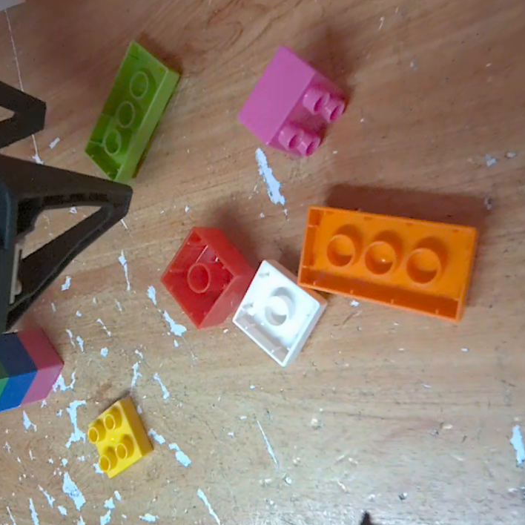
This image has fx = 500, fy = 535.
Prompt: To slide the yellow brick @ (117, 434) to the nearest side edge of the photo, which way should it move, right or left?
Response: left

Prompt: To bring the yellow brick @ (117, 434) to the middle of the view, should the image content be dragged left or right?
Response: right

